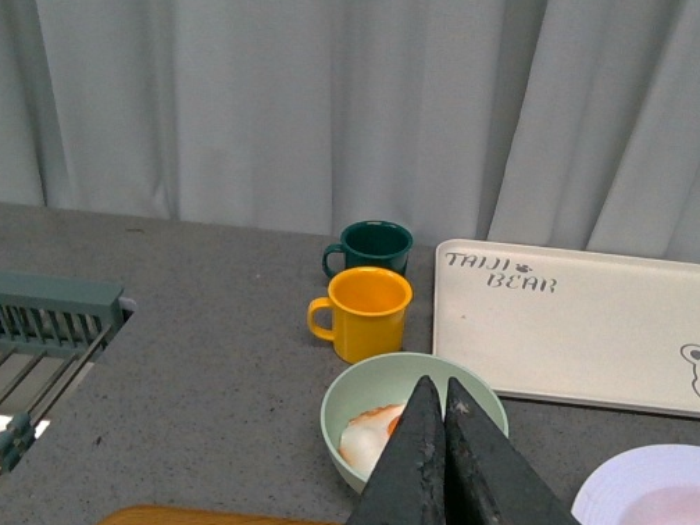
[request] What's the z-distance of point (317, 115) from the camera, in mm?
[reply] 660 mm.
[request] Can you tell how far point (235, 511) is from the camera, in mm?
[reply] 382 mm.
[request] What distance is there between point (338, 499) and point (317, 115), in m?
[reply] 0.435 m.
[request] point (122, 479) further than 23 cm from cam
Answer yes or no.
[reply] Yes.
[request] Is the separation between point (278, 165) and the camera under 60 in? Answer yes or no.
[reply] Yes.
